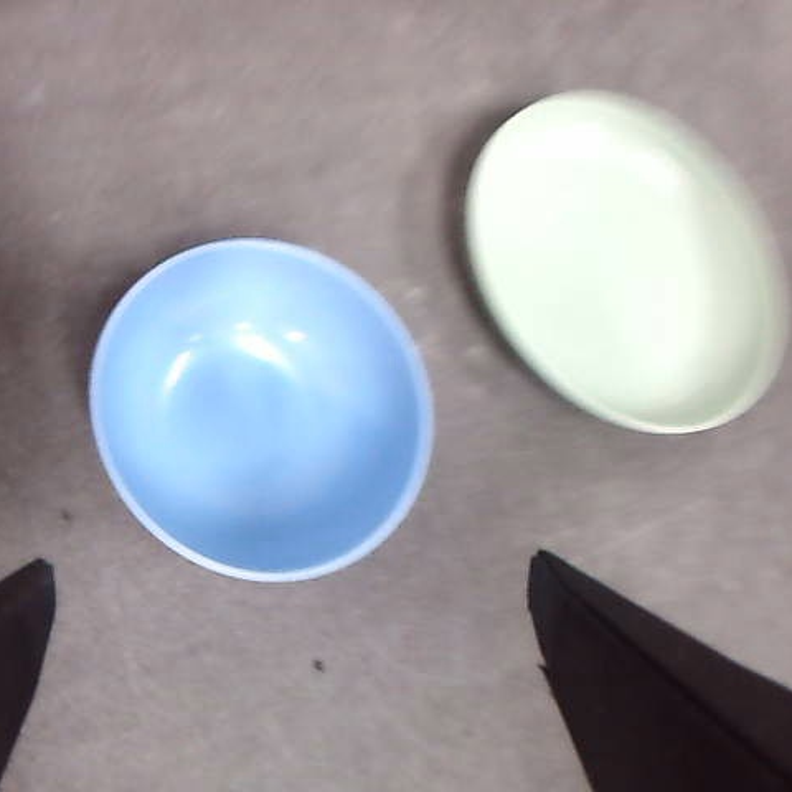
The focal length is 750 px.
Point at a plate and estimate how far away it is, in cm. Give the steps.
Position in the image: (627, 261)
Edge pixels: (496, 133), (759, 396)
Apparent size = √((759 - 496)² + (396 - 133)²) = 372 px
Physical size ≈ 20.2 cm
Depth = focal length · physical size / apparent size = 750 · 20.2 / 372 = 40.7 cm
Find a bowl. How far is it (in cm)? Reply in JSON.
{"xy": [261, 411], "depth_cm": 33.9}
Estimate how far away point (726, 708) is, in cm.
7.6
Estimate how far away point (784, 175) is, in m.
0.507
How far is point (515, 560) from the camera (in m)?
0.366
